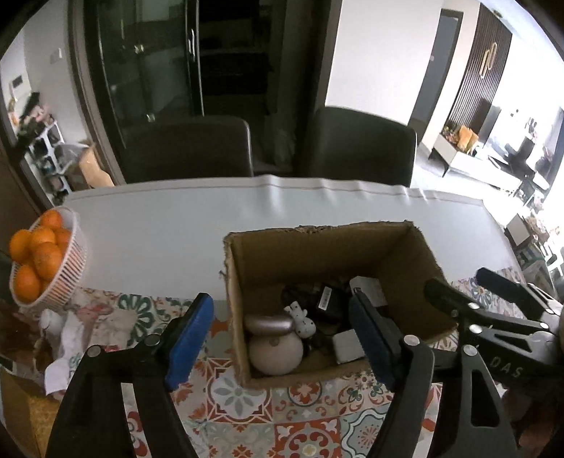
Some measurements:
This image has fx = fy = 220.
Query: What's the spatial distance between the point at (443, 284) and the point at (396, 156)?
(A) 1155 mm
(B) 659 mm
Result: B
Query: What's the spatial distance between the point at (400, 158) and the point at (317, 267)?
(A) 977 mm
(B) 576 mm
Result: B
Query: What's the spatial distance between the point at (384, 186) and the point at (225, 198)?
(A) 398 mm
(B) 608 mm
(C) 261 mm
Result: A
